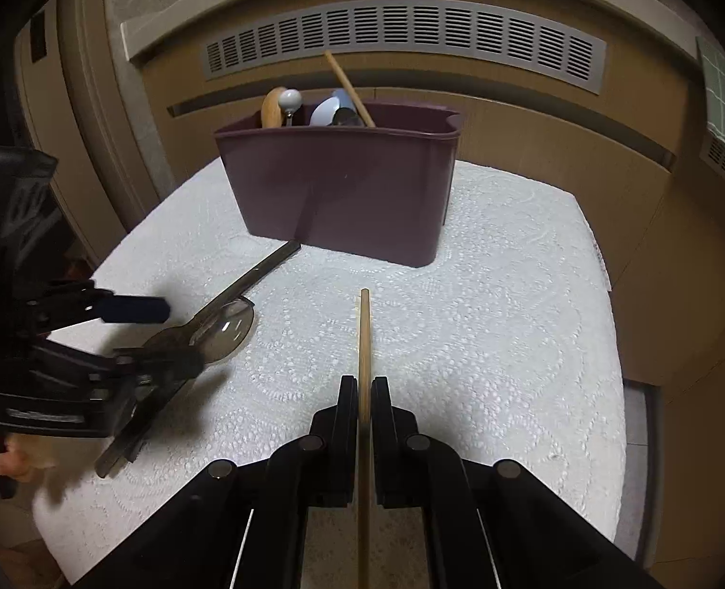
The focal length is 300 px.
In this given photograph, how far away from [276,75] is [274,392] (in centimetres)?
43.0

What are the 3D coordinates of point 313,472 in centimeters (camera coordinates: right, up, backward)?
(-1.4, -4.9, -7.0)

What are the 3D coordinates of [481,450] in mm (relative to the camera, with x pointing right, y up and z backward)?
(63, -81, -130)

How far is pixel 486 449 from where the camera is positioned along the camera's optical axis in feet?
0.43

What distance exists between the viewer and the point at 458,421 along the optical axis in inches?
5.59

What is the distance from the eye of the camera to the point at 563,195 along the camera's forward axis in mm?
301

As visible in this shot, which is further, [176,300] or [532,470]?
[176,300]

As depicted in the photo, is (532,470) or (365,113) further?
(365,113)

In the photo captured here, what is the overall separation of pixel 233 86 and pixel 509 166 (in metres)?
0.45

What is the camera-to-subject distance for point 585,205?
1.033 ft

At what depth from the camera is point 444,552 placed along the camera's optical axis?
0.04 meters

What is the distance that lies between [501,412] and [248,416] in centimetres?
14.4

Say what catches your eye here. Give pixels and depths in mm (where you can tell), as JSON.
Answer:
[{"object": "white lace cloth", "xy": [486, 318]}, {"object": "grey vent grille", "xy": [404, 36]}, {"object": "bin", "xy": [342, 189], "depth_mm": 189}, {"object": "spoons", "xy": [222, 328], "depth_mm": 190}, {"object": "wooden chopstick", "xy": [365, 337], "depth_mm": 177}]

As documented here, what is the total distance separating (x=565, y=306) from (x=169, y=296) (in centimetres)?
32.6

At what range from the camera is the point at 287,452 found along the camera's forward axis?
0.238 feet

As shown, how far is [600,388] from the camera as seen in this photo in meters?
0.14

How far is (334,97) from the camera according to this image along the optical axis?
0.652ft

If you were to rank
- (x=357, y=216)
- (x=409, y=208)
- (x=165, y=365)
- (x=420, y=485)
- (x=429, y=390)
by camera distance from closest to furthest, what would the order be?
(x=420, y=485)
(x=165, y=365)
(x=429, y=390)
(x=409, y=208)
(x=357, y=216)
